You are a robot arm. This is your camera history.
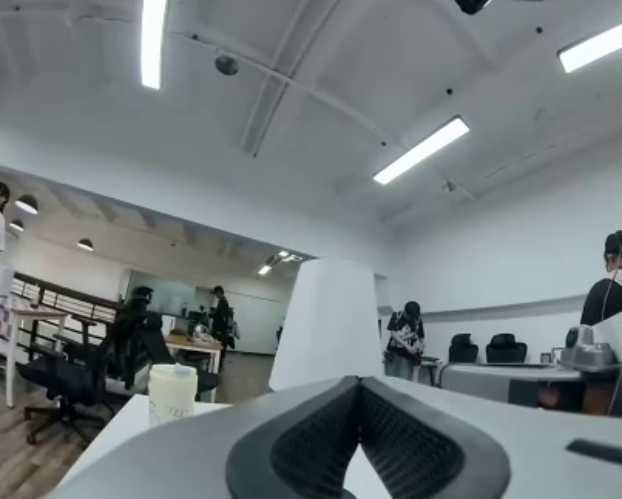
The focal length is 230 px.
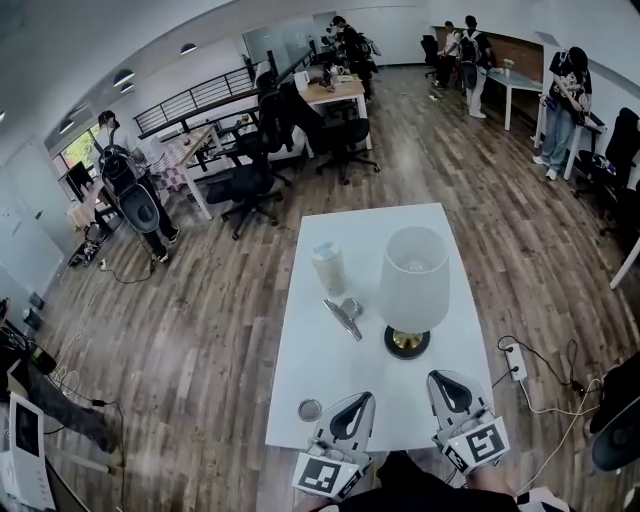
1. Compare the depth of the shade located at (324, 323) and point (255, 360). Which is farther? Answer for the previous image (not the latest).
point (255, 360)
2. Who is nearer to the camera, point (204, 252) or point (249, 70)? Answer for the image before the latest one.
point (249, 70)
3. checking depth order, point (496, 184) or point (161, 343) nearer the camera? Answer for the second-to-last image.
point (161, 343)
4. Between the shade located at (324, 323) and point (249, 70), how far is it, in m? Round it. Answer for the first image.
2.8
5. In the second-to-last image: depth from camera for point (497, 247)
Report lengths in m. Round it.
2.3
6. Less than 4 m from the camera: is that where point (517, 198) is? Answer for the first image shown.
Yep
